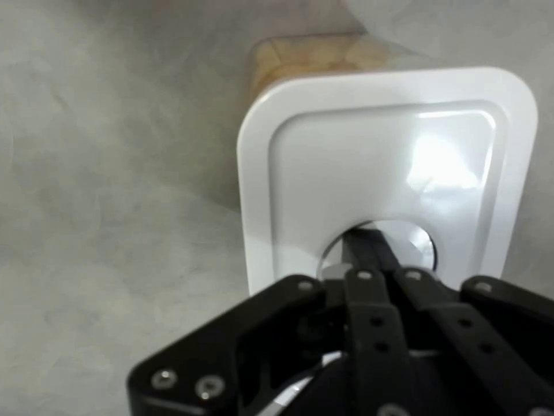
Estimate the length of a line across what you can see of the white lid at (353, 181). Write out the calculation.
Physical span ≈ 10.6 cm
Edges: (239, 187), (526, 174)
Span in pixels = √((526 − 239)² + (187 − 174)²) = 287 px
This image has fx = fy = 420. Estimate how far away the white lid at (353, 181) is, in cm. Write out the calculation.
Distance from the camera = focal length × physical span ÷ span in pixels = 420 × 10.6 ÷ 287 = 15.5 cm
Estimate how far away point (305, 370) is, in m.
0.12
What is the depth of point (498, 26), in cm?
28.5
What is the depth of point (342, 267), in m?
0.16
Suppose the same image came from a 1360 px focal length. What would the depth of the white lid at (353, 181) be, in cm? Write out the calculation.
Distance from the camera = focal length × physical span ÷ span in pixels = 1360 × 10.6 ÷ 287 = 50.2 cm
